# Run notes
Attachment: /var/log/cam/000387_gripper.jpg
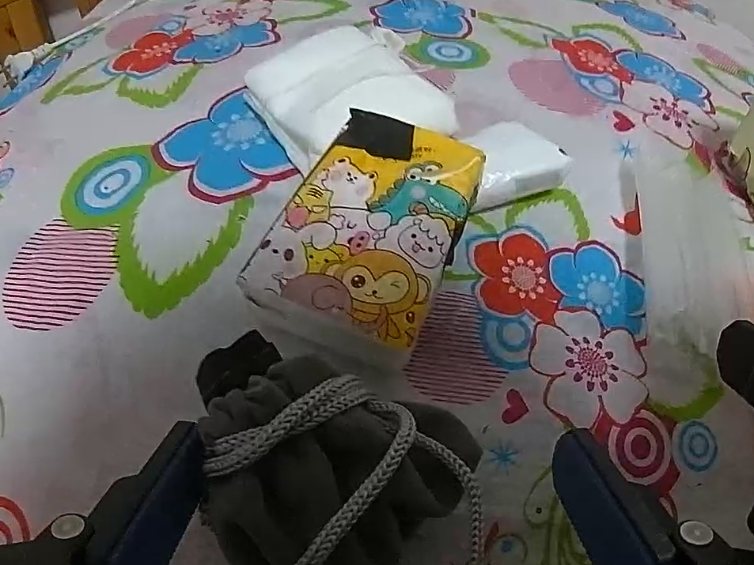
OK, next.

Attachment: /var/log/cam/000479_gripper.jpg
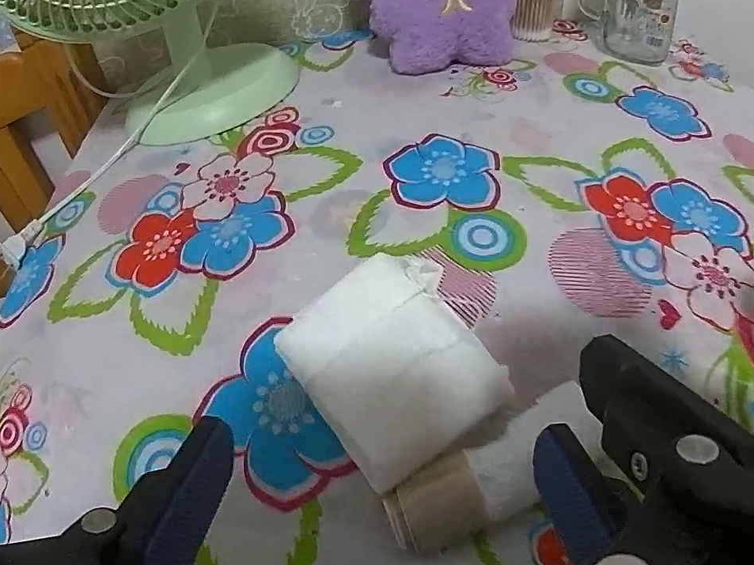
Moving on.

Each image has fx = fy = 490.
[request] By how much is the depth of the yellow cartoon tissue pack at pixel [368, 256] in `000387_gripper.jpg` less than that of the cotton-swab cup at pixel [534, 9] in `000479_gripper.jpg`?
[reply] 29.0 cm.
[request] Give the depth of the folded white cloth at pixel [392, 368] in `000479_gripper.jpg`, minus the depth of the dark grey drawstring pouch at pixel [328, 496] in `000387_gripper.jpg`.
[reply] 10.2 cm.
